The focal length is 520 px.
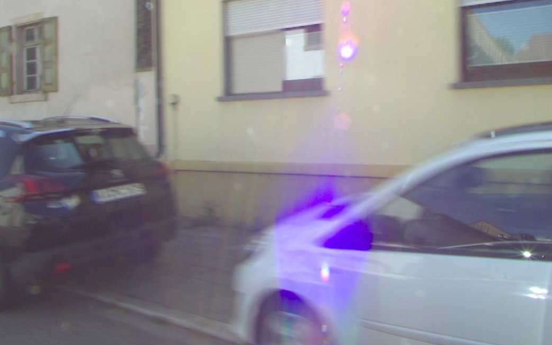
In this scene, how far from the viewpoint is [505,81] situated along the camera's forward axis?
5.23 m

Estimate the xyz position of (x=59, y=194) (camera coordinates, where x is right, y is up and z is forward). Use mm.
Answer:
(-1756, -157, 4498)

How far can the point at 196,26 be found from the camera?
7883 millimetres

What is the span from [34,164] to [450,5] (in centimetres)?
436

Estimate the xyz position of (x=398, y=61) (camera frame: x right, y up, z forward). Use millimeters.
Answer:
(1454, 1272, 5966)

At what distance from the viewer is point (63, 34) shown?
33.3ft

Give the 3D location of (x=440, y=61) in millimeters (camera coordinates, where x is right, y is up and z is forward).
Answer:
(1869, 1208, 5640)

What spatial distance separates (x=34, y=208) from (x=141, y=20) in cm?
532

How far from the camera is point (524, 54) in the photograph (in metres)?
5.29

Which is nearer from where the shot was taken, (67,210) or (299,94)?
(67,210)

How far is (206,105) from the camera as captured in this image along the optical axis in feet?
26.0

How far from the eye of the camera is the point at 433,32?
5.65 m

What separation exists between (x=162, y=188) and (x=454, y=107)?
10.5 ft

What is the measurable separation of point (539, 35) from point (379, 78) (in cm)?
184

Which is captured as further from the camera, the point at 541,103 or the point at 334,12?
the point at 334,12

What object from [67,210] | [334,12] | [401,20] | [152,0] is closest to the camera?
[67,210]

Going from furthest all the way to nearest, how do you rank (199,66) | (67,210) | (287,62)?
(199,66)
(287,62)
(67,210)

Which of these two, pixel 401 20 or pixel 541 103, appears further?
pixel 401 20

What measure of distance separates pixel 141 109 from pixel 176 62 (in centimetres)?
116

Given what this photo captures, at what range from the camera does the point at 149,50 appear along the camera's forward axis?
912 centimetres

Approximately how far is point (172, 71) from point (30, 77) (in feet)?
15.6

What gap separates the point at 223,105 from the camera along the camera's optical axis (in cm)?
773

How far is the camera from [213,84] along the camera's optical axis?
7.82m
